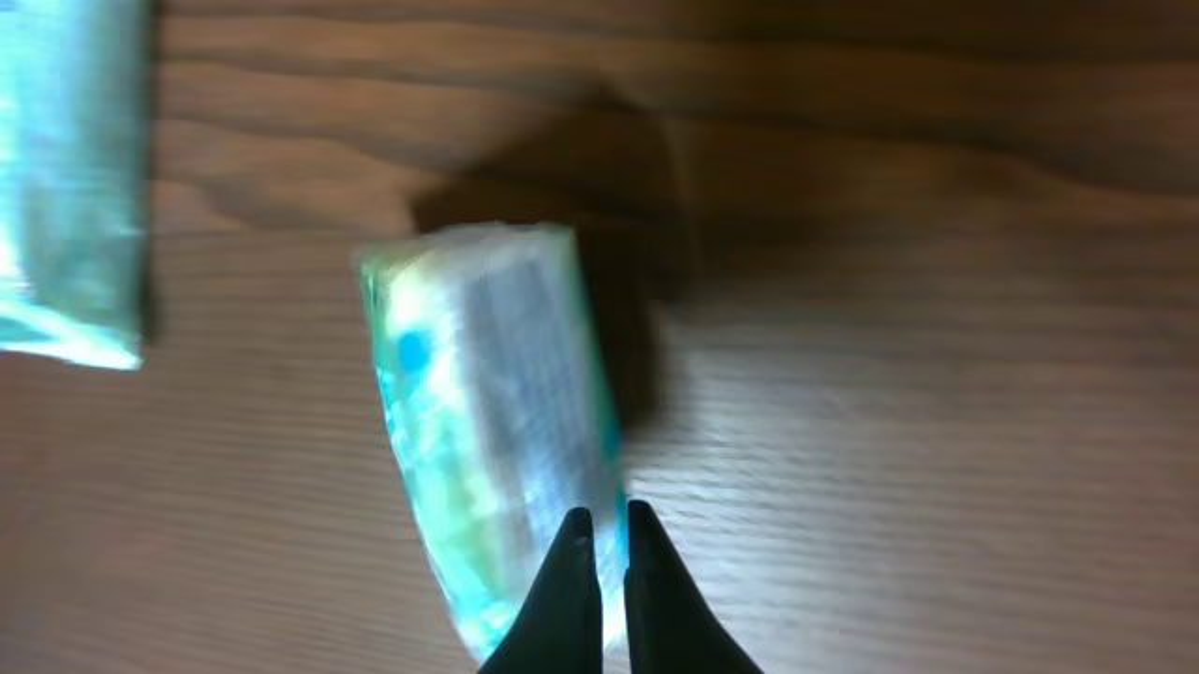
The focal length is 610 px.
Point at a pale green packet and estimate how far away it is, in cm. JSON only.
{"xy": [497, 405], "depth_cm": 10.4}
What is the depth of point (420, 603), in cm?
16.5
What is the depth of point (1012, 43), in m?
0.102
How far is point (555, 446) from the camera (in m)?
0.111
